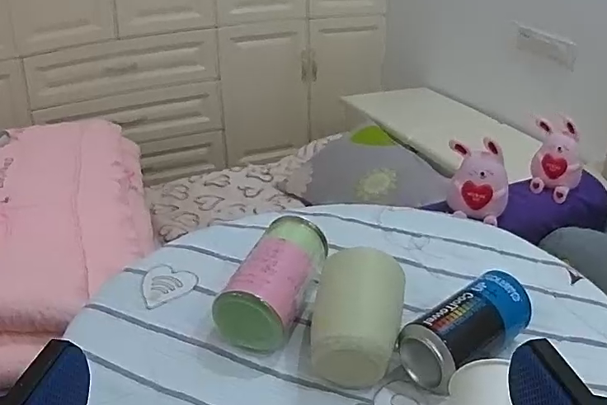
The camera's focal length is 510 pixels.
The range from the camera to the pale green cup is 401 mm.
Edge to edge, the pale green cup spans 70 mm.
